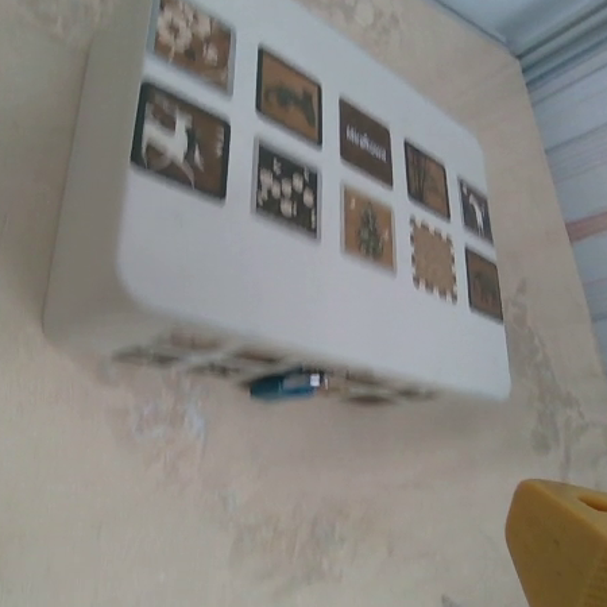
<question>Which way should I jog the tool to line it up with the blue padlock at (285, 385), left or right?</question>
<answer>right</answer>
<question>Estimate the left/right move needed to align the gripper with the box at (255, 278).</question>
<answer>0.006 metres to the right</answer>
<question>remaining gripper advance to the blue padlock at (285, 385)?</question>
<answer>0.150 metres</answer>
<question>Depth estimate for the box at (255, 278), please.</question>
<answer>0.198 metres</answer>
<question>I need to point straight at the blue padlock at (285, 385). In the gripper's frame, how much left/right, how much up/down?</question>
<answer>0.022 metres to the right / 0.073 metres down</answer>
